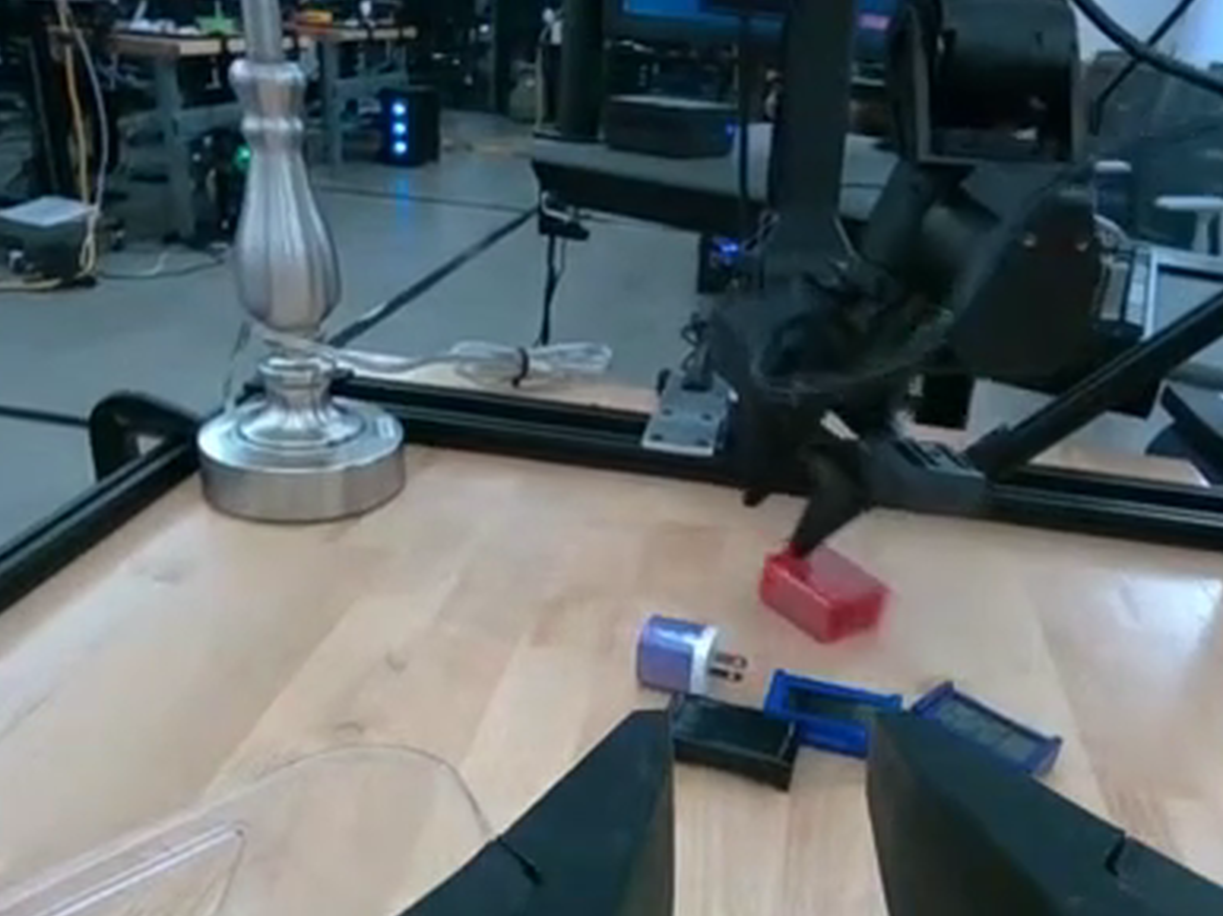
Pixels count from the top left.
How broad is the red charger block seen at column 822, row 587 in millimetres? Approximately 68 mm.
